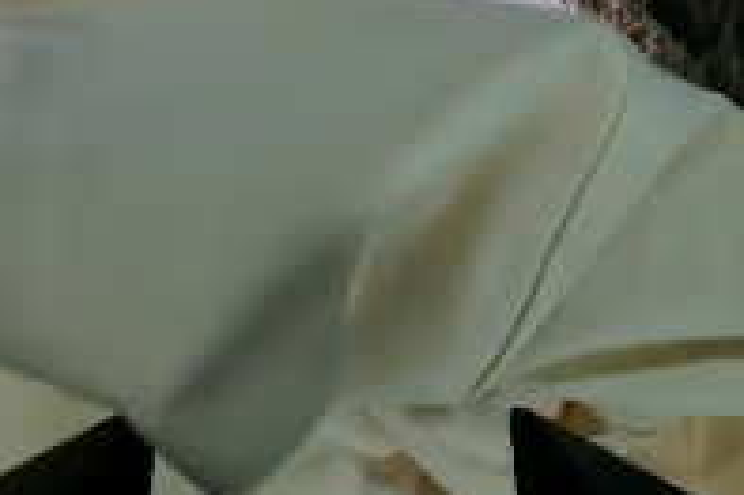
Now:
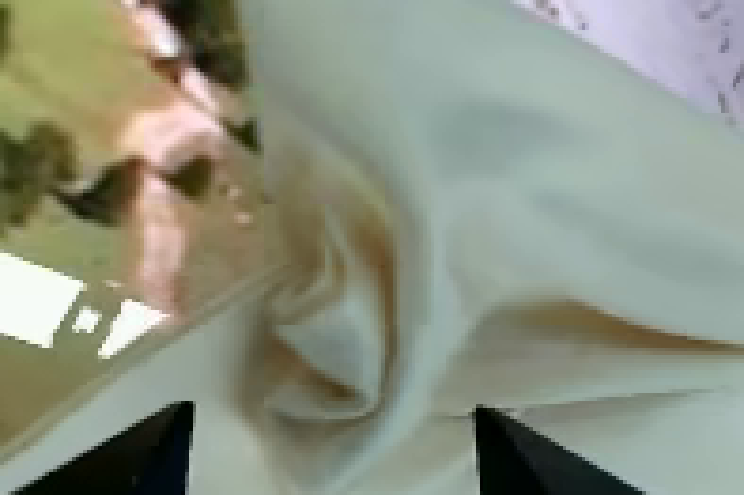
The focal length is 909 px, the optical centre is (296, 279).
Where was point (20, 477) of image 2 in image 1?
out of view
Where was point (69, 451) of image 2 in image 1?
out of view
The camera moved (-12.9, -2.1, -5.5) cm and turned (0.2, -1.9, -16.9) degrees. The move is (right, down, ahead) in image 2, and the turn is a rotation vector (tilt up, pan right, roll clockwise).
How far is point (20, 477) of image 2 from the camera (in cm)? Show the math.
Match in image 1: out of view, so can't triangulate
Depth ~ 20.6 cm
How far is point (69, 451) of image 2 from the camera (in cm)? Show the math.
Match in image 1: out of view, so can't triangulate
Depth ~ 21.0 cm
